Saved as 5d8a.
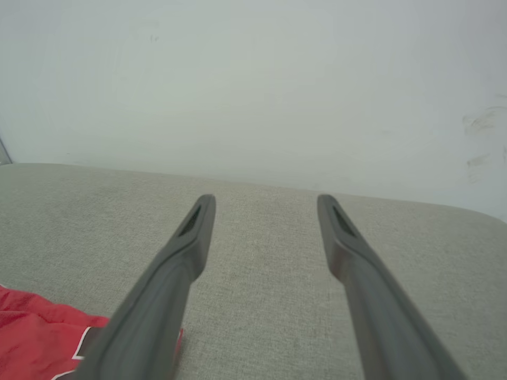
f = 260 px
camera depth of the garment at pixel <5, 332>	21.0cm
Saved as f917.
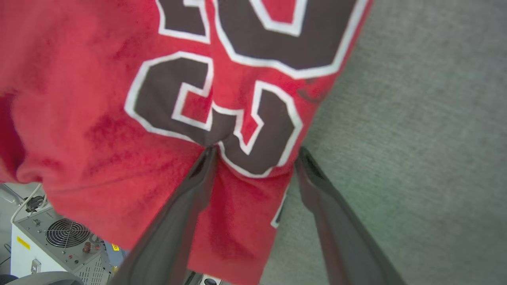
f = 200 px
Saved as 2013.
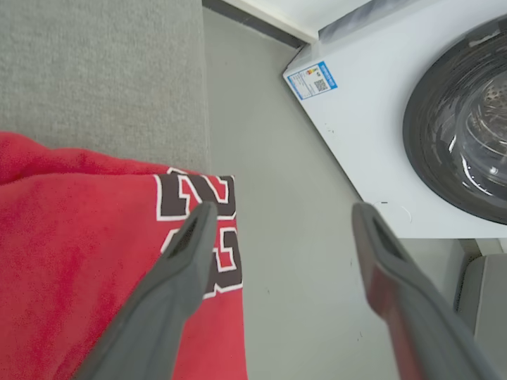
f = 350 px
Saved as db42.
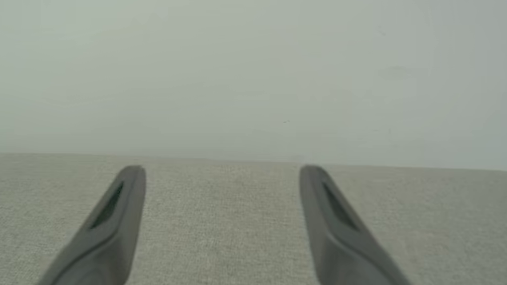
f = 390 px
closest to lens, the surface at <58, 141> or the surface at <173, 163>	The surface at <173, 163>
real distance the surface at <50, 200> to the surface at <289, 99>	38.9cm
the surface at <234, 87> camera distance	63.3cm
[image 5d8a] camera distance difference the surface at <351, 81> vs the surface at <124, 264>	22.8cm
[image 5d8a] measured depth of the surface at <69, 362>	20.9cm
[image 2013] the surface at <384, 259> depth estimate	8.1cm
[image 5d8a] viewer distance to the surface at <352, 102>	55.6cm
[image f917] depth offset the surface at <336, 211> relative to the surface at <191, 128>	-3.1cm
